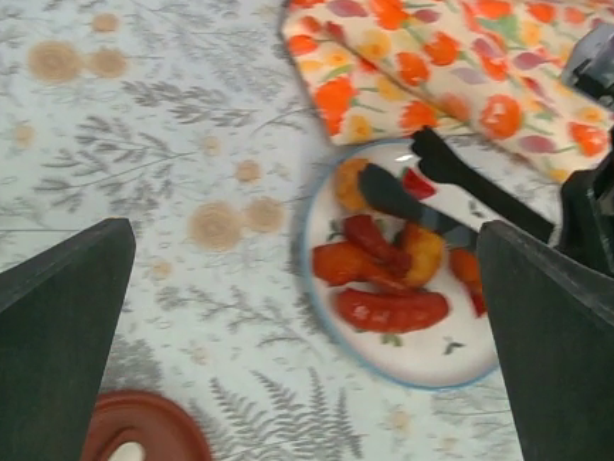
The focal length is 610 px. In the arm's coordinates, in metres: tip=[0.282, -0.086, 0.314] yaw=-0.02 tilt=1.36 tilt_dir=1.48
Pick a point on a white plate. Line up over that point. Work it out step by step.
White plate: pixel (438, 356)
Spot straight below the gripper: (168, 382)
Gap right in the picture: about 0.203 m
Gap up in the picture: about 0.026 m
Picture right, in the arm's axes = (cos(yaw), sin(yaw)) = (cos(-0.02), sin(-0.02)) = (1.000, -0.020)
Picture up, in the arm's axes = (-sin(yaw), cos(yaw)) = (0.020, 1.000)
Move = gap right * picture right + gap up * picture up = 0.203 * (1.000, -0.020) + 0.026 * (0.020, 1.000) = (0.204, 0.022) m
New position = tip + move = (0.282, -0.086) + (0.204, 0.022) = (0.486, -0.064) m
Length of the move = sqrt(0.204^2 + 0.022^2) = 0.205 m
Already lined up (within 0.02 m)? 0.205 >= 0.02, so no
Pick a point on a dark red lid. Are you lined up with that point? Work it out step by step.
Dark red lid: pixel (138, 417)
Spot straight below the gripper: (168, 382)
Gap right in the picture: about -0.019 m
Gap up in the picture: about -0.023 m
Picture right, in the arm's axes = (cos(yaw), sin(yaw)) = (cos(-0.02), sin(-0.02)) = (1.000, -0.020)
Picture up, in the arm's axes = (-sin(yaw), cos(yaw)) = (0.020, 1.000)
Move = gap right * picture right + gap up * picture up = -0.019 * (1.000, -0.020) + (-0.023) * (0.020, 1.000) = (-0.019, -0.023) m
New position = tip + move = (0.282, -0.086) + (-0.019, -0.023) = (0.263, -0.109) m
Length of the move = sqrt((-0.019)^2 + (-0.023)^2) = 0.030 m
Lined up (within 0.02 m)? 0.030 >= 0.02, so no
